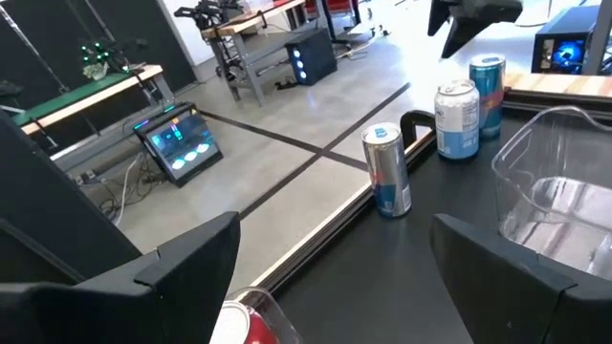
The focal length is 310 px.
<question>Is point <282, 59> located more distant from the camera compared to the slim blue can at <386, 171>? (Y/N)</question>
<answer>Y</answer>
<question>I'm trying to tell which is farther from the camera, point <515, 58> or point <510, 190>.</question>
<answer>point <515, 58></answer>
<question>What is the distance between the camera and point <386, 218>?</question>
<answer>477 mm</answer>
